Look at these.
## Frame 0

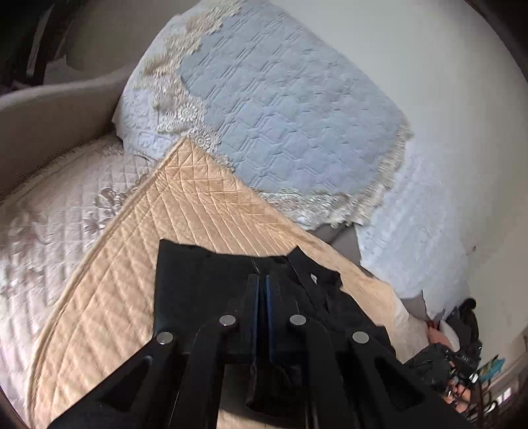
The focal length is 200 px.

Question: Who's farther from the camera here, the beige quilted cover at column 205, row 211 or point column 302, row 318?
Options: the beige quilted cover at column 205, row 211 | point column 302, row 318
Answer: the beige quilted cover at column 205, row 211

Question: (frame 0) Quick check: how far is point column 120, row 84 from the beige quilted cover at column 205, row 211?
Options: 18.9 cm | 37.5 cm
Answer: 37.5 cm

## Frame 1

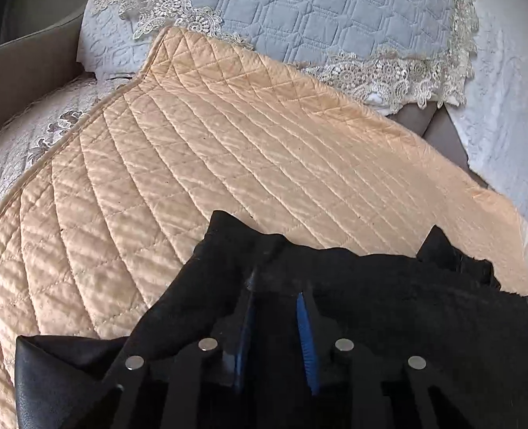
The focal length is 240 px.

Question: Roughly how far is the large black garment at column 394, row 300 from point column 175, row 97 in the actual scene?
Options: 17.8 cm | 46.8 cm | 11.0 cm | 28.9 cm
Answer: 28.9 cm

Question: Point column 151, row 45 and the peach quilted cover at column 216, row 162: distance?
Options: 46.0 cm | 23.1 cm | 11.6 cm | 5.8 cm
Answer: 23.1 cm

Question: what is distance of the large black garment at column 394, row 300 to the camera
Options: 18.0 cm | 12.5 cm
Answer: 12.5 cm

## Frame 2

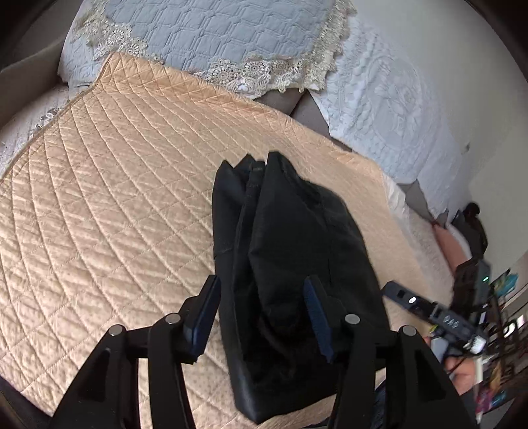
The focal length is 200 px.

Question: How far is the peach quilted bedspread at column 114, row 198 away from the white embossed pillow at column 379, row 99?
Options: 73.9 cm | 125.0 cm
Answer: 73.9 cm

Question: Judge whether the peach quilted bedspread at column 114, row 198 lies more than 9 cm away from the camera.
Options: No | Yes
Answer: Yes

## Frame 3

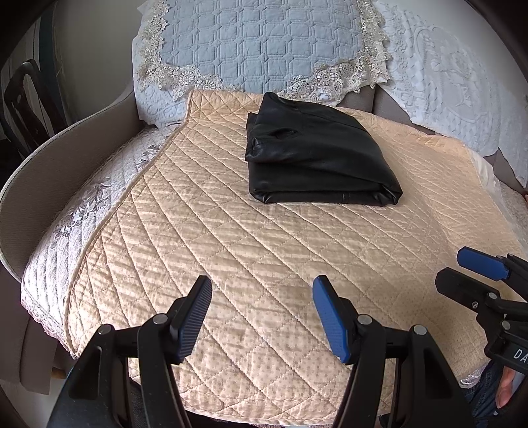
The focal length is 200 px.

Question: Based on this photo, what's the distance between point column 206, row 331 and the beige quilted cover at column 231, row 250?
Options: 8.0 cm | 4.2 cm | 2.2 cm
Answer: 8.0 cm

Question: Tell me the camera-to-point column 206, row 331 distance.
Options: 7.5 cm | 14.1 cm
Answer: 14.1 cm

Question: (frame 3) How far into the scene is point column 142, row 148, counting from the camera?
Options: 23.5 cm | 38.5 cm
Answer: 38.5 cm

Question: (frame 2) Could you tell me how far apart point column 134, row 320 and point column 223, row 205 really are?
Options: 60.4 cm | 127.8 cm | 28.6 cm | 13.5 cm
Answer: 13.5 cm

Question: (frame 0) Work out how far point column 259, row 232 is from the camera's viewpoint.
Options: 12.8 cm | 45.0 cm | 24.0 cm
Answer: 45.0 cm

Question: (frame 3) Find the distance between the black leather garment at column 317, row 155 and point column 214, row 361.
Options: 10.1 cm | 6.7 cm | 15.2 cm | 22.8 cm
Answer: 22.8 cm

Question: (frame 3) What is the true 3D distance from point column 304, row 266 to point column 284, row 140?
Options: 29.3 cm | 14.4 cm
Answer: 14.4 cm

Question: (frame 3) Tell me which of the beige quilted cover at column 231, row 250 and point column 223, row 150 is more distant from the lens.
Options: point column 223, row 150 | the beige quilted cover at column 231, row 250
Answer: point column 223, row 150

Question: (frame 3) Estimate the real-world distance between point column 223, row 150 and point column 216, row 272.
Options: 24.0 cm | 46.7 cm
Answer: 24.0 cm

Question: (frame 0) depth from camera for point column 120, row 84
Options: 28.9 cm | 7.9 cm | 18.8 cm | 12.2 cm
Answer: 28.9 cm

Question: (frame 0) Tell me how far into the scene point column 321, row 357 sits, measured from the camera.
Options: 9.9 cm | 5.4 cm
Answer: 5.4 cm

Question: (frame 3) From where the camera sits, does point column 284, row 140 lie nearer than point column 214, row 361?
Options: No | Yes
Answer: No

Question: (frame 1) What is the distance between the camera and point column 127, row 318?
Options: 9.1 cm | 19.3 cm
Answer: 9.1 cm

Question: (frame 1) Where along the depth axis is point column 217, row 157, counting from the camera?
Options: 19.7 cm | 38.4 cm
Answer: 19.7 cm

